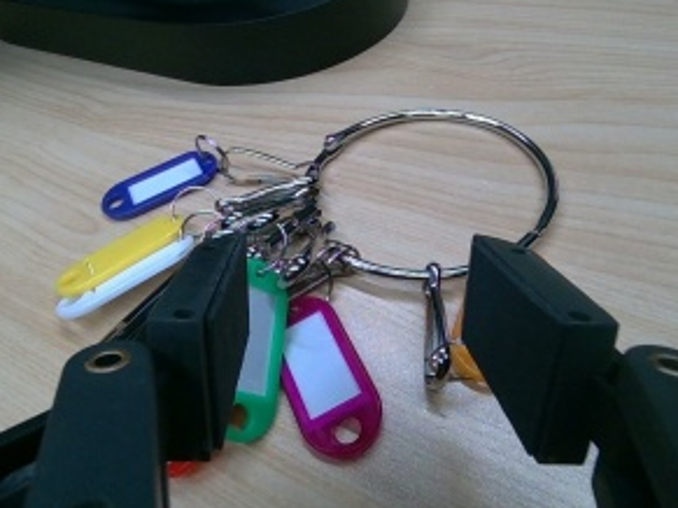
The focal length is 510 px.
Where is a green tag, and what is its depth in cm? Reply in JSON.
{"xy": [257, 397], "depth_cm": 13.0}
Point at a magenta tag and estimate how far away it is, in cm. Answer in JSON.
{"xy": [336, 401], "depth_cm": 12.9}
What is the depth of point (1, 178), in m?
0.22
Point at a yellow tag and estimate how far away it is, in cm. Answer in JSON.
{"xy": [157, 234], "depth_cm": 17.3}
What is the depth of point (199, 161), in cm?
20.2
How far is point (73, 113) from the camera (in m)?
0.25
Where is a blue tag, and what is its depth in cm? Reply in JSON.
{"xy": [147, 192], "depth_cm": 19.4}
